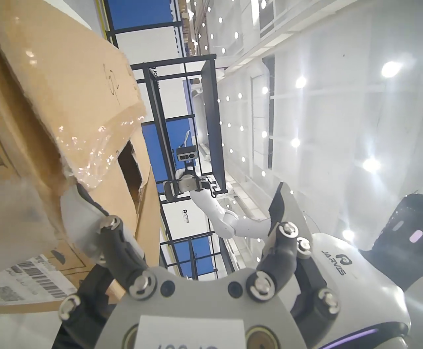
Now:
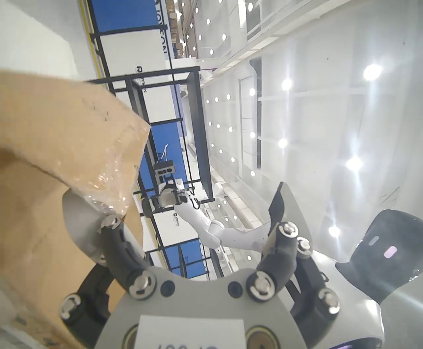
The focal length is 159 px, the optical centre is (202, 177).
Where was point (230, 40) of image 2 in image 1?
[242, 38]
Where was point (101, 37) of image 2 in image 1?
[117, 35]
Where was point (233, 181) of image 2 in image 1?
[243, 181]
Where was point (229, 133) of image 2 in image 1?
[240, 132]
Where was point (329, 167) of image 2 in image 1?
[344, 168]
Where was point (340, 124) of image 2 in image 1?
[357, 122]
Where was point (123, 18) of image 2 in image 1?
[138, 16]
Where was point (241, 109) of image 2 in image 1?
[252, 107]
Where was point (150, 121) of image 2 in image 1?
[165, 116]
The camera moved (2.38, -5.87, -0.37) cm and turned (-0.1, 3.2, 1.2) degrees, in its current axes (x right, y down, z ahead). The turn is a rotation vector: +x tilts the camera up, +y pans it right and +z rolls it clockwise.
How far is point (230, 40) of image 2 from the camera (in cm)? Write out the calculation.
Match in image 1: (242, 38)
Lens distortion: too large to triangulate
Depth ~ 436.7 cm
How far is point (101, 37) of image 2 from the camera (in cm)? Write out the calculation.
Match in image 1: (117, 35)
Lens distortion: too large to triangulate
Depth ~ 219.4 cm
